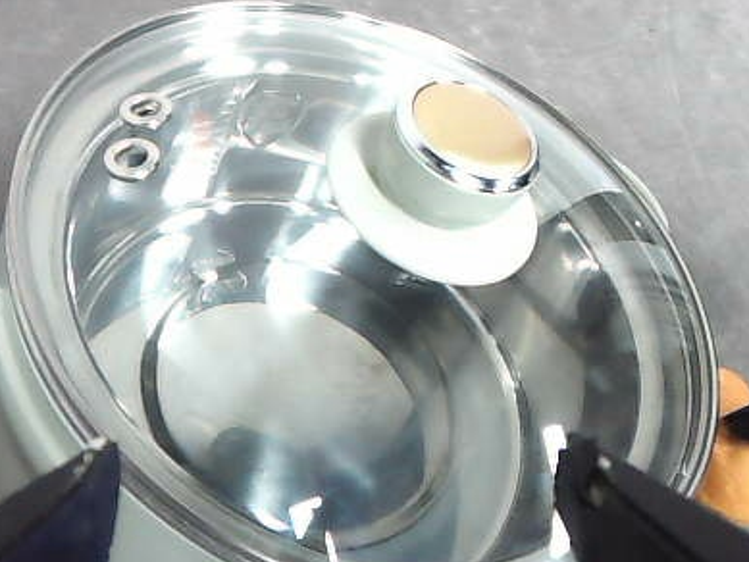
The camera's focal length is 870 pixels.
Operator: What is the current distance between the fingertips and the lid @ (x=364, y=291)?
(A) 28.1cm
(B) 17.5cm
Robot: A
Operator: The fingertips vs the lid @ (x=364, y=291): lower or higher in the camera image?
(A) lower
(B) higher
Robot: A
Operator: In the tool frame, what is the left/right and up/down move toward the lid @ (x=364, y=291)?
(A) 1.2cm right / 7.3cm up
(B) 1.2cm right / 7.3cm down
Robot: B
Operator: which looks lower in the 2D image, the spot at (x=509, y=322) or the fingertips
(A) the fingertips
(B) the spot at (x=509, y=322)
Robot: A
